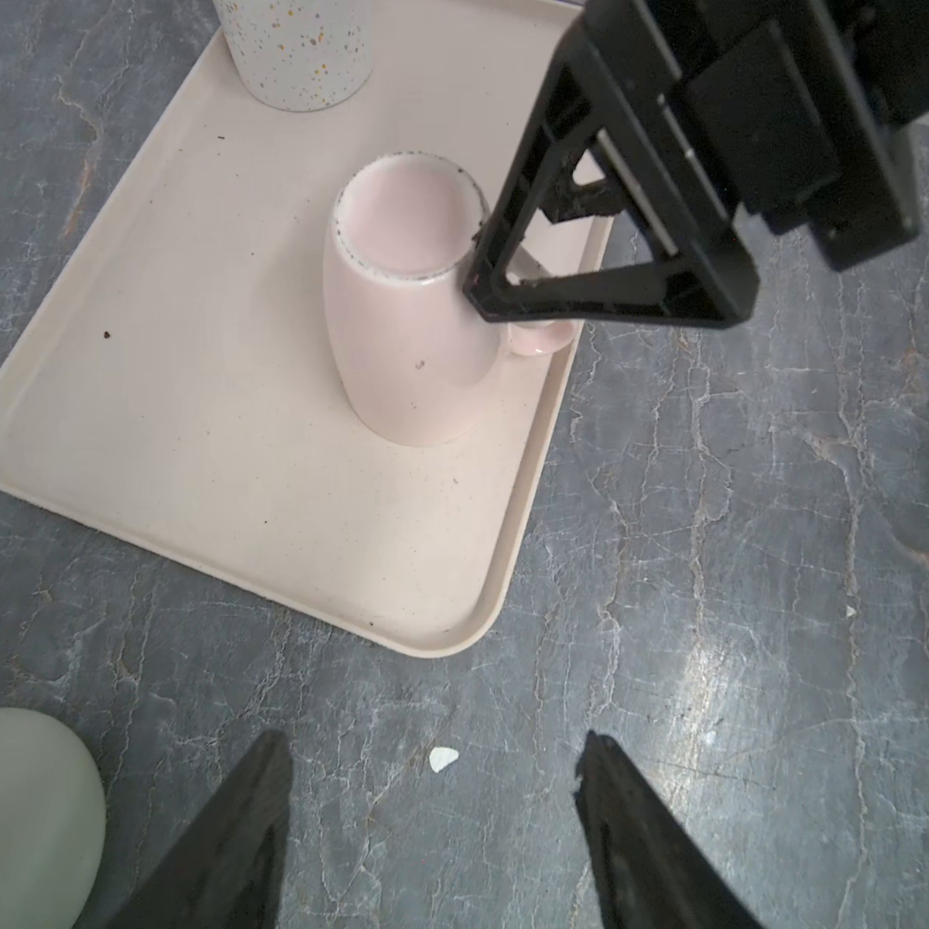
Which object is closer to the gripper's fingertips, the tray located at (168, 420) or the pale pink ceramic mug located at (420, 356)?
The pale pink ceramic mug.
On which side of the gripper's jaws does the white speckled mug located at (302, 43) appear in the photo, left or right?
Left.
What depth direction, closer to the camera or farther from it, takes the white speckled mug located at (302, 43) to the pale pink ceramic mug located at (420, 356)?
Closer.
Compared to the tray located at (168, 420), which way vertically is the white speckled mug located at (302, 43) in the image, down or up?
Up.
